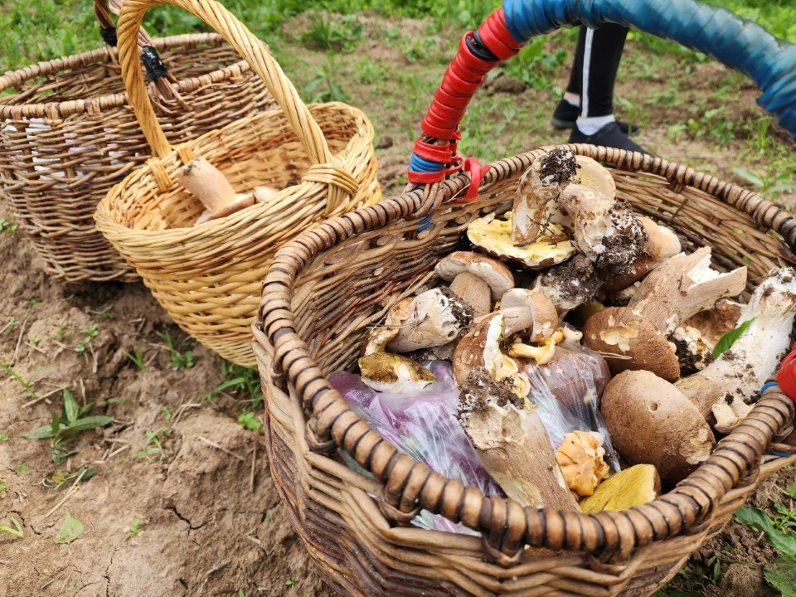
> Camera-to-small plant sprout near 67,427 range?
Around 729 mm.
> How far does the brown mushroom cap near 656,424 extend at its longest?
Around 85 mm.
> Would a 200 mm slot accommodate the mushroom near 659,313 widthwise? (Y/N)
Y.
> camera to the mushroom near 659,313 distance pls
Around 564 mm.
